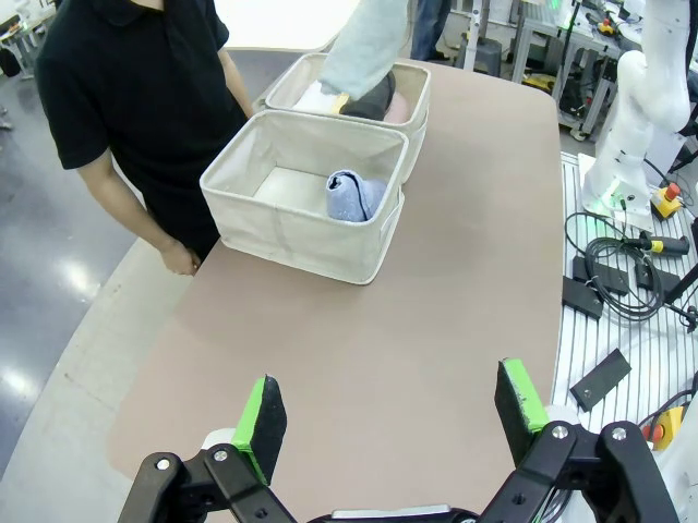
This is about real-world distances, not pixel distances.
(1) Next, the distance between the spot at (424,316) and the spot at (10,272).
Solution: 240.1cm.
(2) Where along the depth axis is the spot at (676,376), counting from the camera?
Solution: 62.5cm.
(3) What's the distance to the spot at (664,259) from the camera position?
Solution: 78.5cm.
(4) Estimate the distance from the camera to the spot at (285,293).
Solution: 61.1cm.
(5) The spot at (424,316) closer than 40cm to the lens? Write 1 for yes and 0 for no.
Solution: 0
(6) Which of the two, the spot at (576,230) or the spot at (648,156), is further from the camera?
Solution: The spot at (648,156).
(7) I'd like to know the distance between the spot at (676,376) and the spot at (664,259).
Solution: 31.9cm.
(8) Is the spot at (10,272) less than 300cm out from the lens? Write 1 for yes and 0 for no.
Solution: 1
